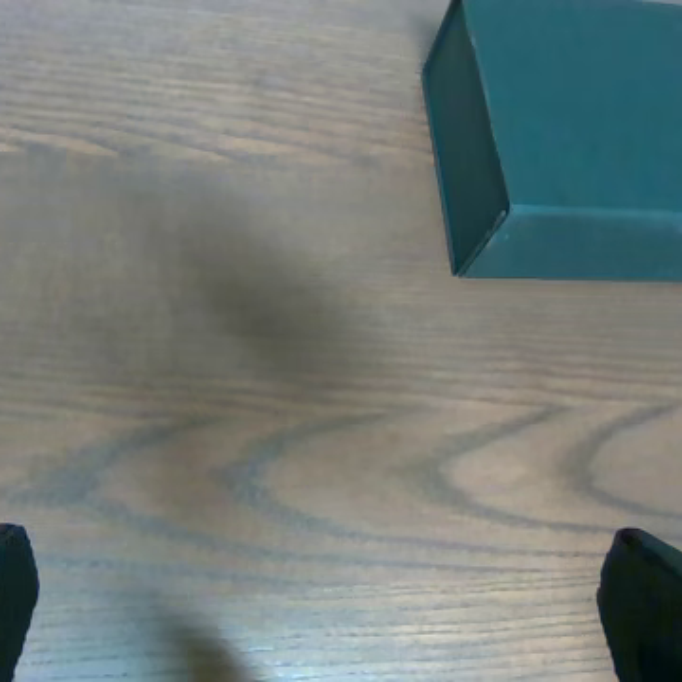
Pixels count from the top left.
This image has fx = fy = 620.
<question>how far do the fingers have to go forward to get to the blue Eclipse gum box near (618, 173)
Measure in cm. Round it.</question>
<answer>Something like 29 centimetres.</answer>
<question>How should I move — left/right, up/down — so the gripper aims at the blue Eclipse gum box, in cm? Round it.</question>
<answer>It needs 18 centimetres to the right and 0 centimetres up.</answer>
